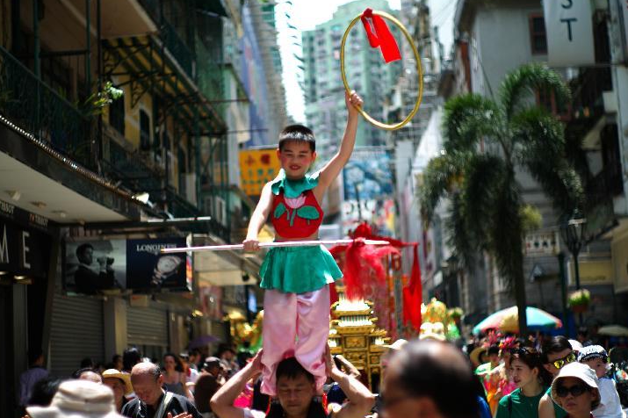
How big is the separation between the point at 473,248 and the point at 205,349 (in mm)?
9042

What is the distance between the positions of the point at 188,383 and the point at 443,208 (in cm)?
5233

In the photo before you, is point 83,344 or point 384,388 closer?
point 384,388

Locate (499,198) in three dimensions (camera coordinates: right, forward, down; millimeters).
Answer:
(4894, 28901, -266)

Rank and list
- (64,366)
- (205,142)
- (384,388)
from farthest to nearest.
(205,142) → (64,366) → (384,388)

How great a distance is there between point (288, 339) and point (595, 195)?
93.0 feet

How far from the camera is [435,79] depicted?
2474 inches

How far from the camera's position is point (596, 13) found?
1156 inches

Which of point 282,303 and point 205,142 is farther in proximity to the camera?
point 205,142

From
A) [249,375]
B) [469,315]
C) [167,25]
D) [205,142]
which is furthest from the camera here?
[469,315]

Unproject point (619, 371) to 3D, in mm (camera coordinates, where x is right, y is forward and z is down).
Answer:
(4382, 15670, 2323)

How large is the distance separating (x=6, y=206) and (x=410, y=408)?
14.7 m

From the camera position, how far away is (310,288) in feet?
21.4

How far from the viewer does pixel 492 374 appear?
13.2 m

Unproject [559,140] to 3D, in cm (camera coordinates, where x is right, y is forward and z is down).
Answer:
(647, 2881, -181)

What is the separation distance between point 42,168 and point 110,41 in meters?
10.1

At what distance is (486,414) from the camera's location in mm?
7637

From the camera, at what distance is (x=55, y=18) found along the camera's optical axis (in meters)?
21.1

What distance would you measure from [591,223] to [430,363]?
106 feet

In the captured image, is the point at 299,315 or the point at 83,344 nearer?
the point at 299,315

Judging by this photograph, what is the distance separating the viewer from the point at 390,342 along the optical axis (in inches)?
589

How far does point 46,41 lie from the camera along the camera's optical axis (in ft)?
67.9

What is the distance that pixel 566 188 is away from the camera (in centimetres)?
2850
